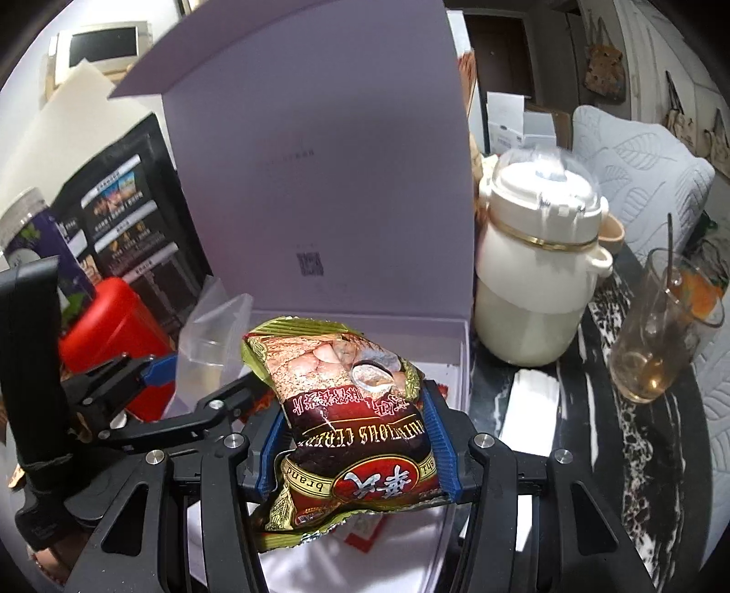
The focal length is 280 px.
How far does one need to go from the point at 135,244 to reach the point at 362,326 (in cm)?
23.2

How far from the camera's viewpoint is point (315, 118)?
5.16 inches

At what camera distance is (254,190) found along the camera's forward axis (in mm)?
171

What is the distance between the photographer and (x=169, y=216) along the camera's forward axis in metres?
0.211

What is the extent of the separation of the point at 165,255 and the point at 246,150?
0.475 feet

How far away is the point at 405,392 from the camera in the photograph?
10.0 cm

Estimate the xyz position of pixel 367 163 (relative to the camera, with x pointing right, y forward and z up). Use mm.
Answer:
(5, 142, 82)

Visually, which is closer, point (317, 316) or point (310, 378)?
point (310, 378)

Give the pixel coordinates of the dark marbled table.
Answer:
[638, 456]

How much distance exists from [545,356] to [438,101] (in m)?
0.190

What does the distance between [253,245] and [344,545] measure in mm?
225

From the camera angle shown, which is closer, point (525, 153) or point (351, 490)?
point (351, 490)

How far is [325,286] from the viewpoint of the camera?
20.5 cm

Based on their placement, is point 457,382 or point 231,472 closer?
point 231,472

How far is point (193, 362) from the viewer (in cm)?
15.0

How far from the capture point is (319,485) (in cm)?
7.0

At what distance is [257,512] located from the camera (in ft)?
0.221

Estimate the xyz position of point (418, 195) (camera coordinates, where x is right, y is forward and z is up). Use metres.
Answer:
(0.033, 0.145, 0.064)
